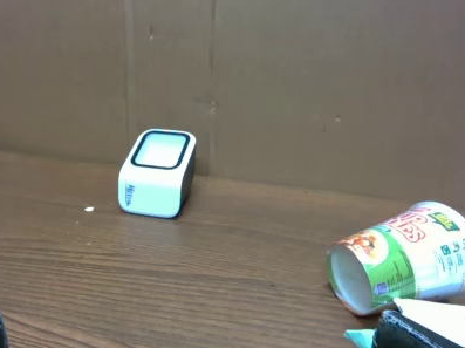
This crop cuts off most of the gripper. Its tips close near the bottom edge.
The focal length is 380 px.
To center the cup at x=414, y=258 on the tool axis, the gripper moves 20 centimetres to the right and 12 centimetres down.
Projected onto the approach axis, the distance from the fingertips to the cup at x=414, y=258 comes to 20 centimetres.
